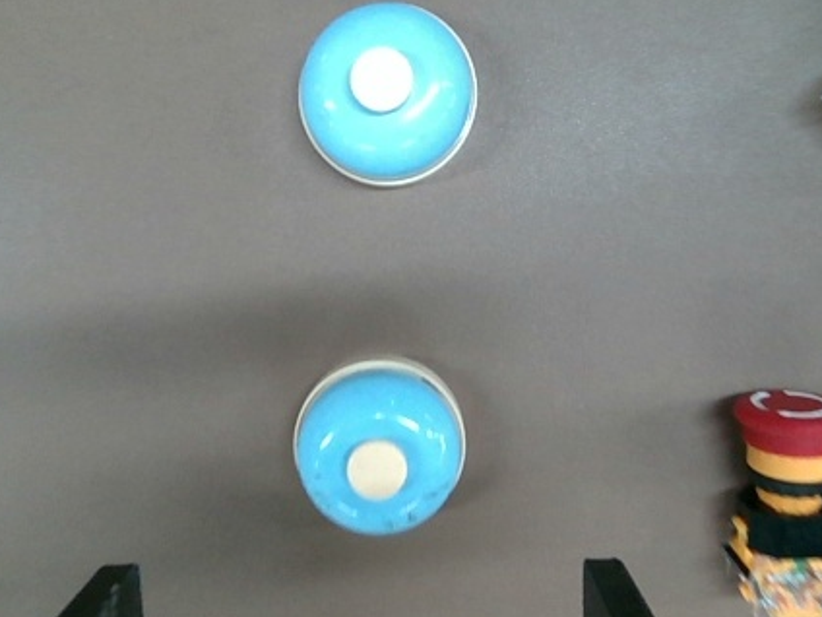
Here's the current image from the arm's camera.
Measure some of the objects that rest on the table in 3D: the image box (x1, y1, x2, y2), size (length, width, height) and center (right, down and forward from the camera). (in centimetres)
blue round lid: [299, 2, 477, 186], [5.6, 5.6, 4.0], [-0.7, -7.1, 25.5] cm
blue round lid: [295, 361, 465, 536], [5.7, 5.6, 3.8], [-1.0, 4.8, 26.9] cm

